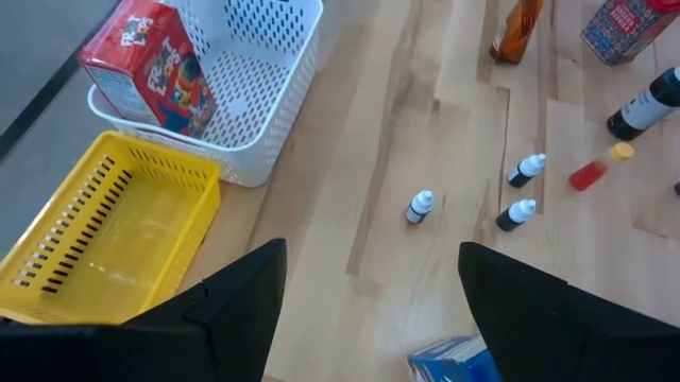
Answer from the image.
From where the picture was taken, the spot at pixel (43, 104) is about 54.5 inches away.
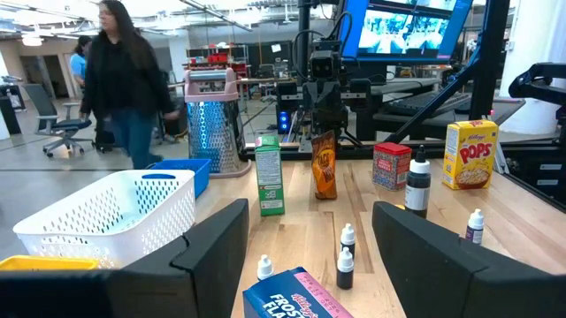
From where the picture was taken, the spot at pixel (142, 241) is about 13.3 inches away.
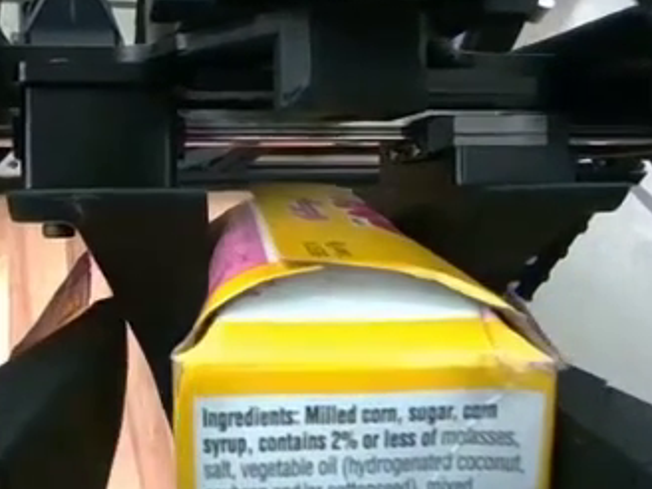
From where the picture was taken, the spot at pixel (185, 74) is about 4.0 inches away.
